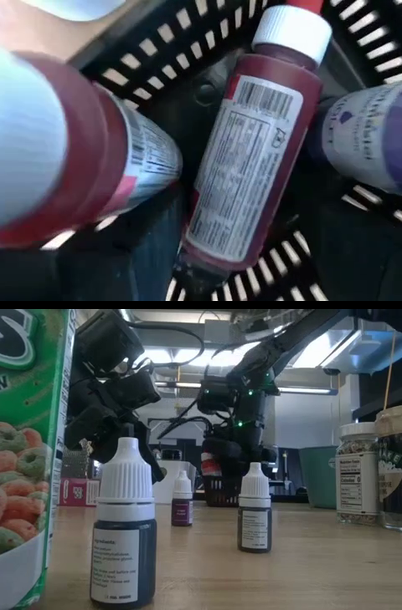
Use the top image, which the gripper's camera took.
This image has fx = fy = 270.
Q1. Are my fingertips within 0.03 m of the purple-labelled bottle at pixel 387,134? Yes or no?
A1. no

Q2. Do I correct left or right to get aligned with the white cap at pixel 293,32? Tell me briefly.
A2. For alignment with the white cap at pixel 293,32, the direction of travel is right.

